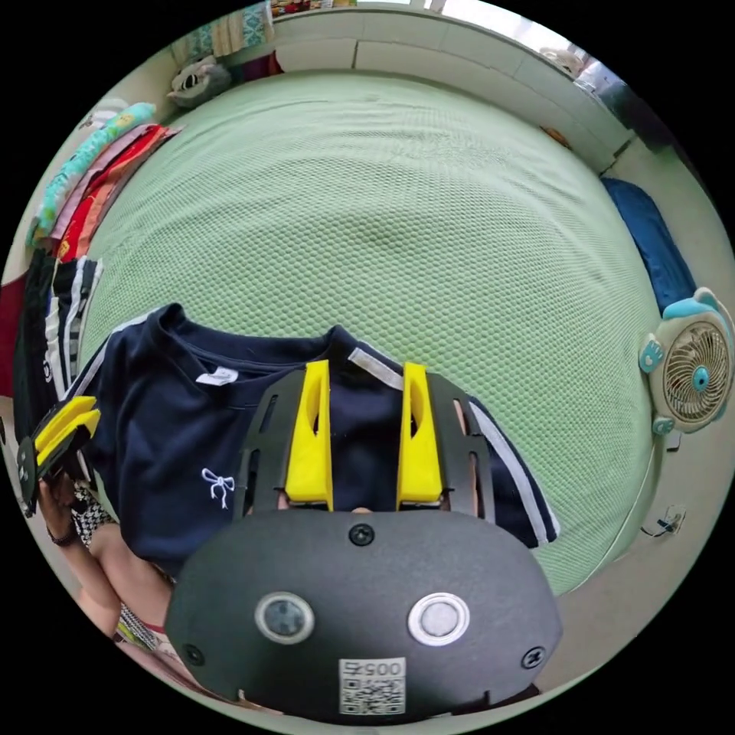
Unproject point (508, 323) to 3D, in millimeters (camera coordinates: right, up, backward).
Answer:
(146, 53, -195)

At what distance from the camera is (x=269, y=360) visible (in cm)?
17.9

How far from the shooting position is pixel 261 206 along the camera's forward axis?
19.3 centimetres

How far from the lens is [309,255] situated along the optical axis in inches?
7.55

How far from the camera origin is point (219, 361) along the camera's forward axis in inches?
6.88

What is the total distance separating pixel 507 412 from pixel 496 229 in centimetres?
22.6

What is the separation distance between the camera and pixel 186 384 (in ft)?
0.567

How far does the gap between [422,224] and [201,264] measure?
25.7 centimetres

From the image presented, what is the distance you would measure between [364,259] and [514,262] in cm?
18.3

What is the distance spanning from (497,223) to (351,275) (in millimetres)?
212

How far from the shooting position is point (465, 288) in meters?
0.197

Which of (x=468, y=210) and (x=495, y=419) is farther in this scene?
(x=468, y=210)

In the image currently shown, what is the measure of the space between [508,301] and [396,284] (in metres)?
0.126

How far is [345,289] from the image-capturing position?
0.628 feet

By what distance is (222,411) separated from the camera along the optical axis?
17.4 centimetres

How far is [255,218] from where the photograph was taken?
190 mm

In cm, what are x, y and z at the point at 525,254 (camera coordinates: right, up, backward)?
(20.1, 15.4, -20.9)

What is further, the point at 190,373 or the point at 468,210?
the point at 468,210

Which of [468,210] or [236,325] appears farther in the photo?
[468,210]

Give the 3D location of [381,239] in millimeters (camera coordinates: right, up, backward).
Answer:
(11, 140, -198)

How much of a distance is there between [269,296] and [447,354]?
177 millimetres
